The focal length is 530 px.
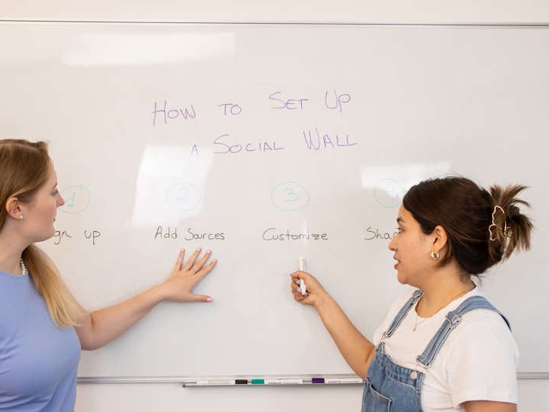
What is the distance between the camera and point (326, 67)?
68.8 inches

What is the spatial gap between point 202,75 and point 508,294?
1.23 meters

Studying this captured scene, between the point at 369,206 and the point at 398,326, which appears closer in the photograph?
the point at 398,326

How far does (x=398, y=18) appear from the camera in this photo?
1783mm

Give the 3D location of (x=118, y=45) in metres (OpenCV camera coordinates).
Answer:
(-0.50, -0.52, 1.70)

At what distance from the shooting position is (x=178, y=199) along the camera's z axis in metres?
1.69

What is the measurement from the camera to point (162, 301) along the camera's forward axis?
5.43 feet

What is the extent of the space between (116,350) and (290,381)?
22.5 inches

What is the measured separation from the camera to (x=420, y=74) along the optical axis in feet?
5.79

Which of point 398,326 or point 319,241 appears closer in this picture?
point 398,326

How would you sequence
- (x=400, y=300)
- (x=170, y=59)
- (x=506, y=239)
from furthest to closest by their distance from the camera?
(x=170, y=59), (x=400, y=300), (x=506, y=239)

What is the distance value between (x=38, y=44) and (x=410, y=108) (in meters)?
1.22

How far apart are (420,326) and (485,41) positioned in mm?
1049

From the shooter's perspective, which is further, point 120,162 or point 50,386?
point 120,162

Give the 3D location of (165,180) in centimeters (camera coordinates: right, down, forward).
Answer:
(-35, -8, 169)

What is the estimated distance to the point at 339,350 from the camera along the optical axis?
1670mm

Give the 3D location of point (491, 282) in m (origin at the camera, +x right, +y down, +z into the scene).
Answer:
(0.71, 0.25, 1.75)

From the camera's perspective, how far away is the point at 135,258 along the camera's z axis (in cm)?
168

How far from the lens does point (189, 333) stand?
5.53 feet

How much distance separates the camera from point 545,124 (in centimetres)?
178

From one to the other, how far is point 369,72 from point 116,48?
825mm

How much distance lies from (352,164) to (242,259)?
1.55 feet

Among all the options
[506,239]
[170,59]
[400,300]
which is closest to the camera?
[506,239]
